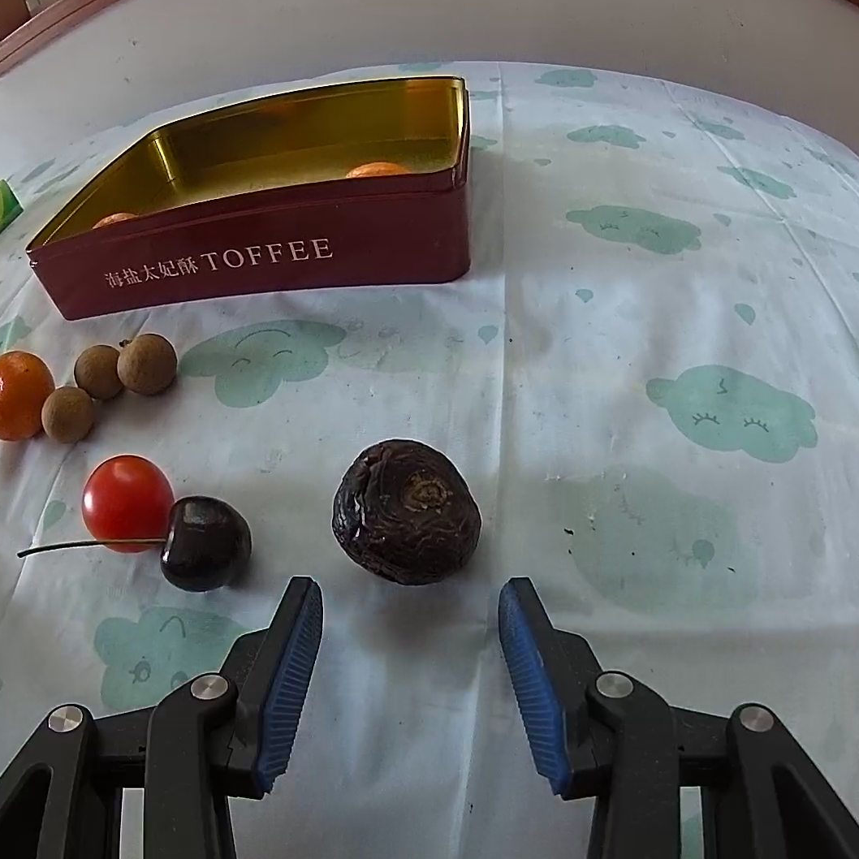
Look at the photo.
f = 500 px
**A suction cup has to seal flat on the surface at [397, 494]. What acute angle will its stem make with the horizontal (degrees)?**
65

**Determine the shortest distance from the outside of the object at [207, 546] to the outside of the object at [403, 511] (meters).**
0.026

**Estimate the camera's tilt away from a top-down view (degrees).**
37

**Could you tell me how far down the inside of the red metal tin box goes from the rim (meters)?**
0.048

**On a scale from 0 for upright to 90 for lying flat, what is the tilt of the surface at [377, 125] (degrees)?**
5

